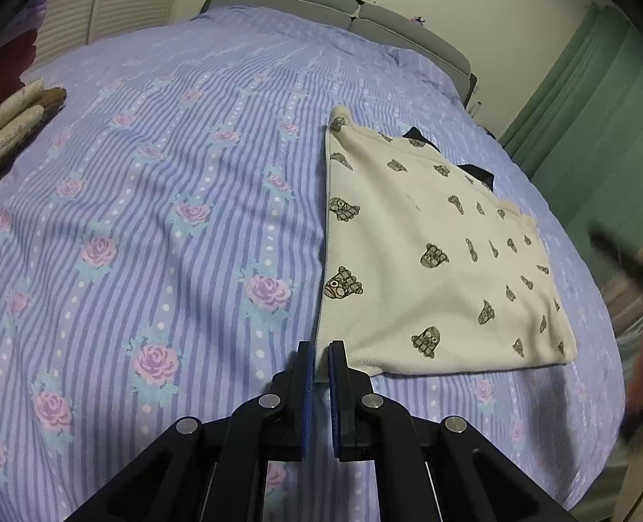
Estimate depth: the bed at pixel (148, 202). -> 5.2 in
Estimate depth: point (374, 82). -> 18.5 in
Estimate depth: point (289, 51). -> 18.3 in
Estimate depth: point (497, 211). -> 11.5 in
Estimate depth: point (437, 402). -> 5.1 in
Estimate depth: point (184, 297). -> 4.5 in
